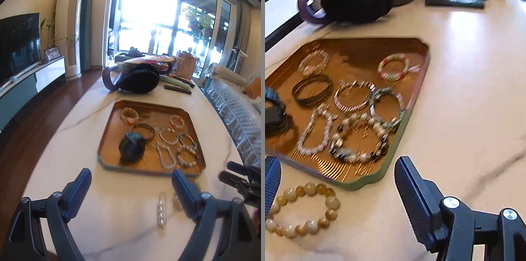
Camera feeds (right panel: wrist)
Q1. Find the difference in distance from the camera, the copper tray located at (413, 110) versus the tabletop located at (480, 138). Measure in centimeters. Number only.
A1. 3.5

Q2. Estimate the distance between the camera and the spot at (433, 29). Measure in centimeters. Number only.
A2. 37.9

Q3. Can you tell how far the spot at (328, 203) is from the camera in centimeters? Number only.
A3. 18.8

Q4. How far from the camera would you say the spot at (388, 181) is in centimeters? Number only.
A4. 20.4

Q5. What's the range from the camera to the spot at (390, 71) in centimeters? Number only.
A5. 30.8

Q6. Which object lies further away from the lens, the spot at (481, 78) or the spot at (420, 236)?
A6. spot at (481, 78)

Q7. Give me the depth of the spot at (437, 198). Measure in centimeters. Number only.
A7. 9.1

